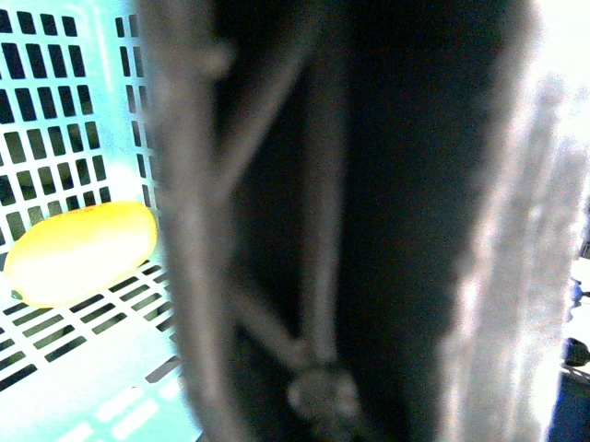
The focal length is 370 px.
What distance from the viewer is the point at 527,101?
63 mm

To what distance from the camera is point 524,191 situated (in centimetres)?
6.8

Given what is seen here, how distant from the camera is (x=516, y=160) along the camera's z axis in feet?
0.214

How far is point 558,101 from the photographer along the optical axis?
0.211ft

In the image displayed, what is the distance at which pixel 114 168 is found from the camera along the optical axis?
0.308 metres

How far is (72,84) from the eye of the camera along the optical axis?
269 mm

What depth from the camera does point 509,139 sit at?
0.064m

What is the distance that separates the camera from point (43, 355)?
0.766 ft
